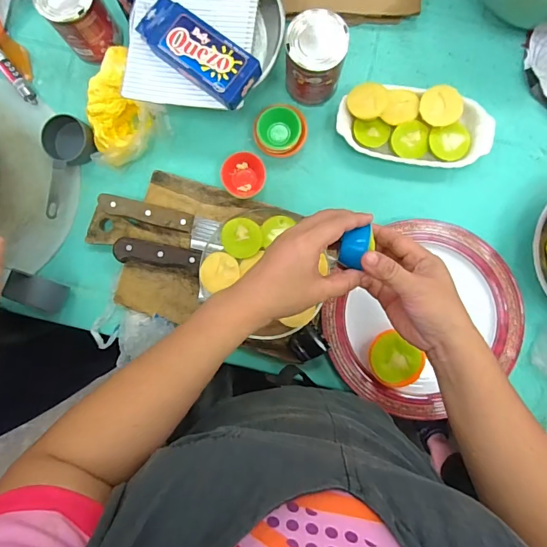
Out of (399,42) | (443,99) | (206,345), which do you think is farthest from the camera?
(399,42)

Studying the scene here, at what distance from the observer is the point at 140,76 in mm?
491

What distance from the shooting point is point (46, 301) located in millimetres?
537

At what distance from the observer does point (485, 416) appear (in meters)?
0.35

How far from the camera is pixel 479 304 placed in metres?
0.54

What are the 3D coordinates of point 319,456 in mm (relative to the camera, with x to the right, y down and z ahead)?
(31, 122, 281)

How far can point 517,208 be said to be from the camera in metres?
0.56

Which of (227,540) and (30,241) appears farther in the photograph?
(30,241)

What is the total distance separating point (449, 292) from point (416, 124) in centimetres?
26.5

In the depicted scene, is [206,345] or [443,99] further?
[443,99]

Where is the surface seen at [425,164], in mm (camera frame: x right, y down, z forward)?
(199, -143, 540)

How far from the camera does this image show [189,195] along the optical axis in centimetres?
55.2

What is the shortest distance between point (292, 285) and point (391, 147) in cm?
28.9

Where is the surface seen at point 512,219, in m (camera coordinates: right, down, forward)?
(0.321, -0.073, 0.560)

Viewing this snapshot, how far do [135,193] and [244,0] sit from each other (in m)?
0.29

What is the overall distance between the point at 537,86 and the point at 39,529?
713mm

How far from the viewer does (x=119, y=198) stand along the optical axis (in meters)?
0.54

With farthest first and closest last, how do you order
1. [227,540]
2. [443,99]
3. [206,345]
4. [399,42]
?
[399,42] → [443,99] → [206,345] → [227,540]

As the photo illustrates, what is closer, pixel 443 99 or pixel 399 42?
pixel 443 99

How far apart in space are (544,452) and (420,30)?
0.54m

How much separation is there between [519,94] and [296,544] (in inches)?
24.20

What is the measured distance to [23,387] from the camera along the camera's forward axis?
57.7 cm

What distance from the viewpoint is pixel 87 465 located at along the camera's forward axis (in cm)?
32.2
